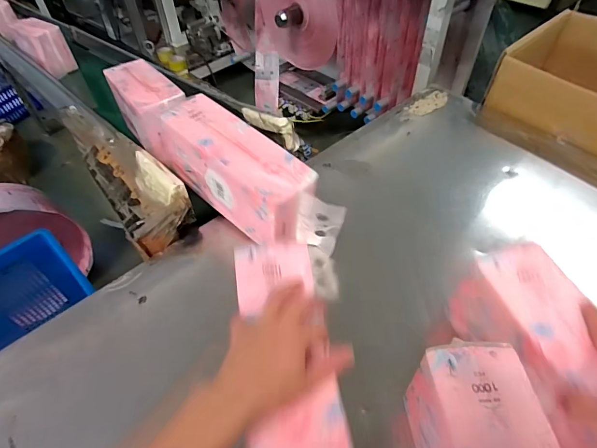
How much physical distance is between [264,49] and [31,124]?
147.3 centimetres

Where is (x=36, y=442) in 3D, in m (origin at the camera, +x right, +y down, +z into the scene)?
(-0.317, 0.264, 0.463)

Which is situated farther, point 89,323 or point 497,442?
point 89,323

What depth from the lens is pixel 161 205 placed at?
0.616 metres

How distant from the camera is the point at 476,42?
4.831 feet

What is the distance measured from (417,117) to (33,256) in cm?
115.8

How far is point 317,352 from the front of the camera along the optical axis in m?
0.375

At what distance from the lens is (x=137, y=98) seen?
0.685m

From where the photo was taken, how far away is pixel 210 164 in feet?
1.863

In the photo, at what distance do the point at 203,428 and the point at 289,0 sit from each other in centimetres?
189.6

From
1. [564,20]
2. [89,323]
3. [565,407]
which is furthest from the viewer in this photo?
[564,20]

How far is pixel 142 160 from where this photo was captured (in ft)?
2.153

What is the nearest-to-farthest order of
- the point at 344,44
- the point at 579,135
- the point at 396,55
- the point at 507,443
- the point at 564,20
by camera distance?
the point at 507,443
the point at 579,135
the point at 564,20
the point at 396,55
the point at 344,44

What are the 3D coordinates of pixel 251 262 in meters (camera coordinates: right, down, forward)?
(-0.054, 0.044, 0.443)

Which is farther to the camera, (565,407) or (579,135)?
(579,135)

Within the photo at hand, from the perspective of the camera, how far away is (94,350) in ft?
1.778

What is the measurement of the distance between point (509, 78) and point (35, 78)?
4.774ft

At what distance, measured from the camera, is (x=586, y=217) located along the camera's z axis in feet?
2.130

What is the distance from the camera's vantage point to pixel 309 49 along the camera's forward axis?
1.800m

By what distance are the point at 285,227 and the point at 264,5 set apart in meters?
1.701

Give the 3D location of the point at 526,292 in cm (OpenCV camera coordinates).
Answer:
(24.4, 7.3, 41.1)

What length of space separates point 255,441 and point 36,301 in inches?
46.59

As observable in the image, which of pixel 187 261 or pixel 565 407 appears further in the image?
pixel 187 261
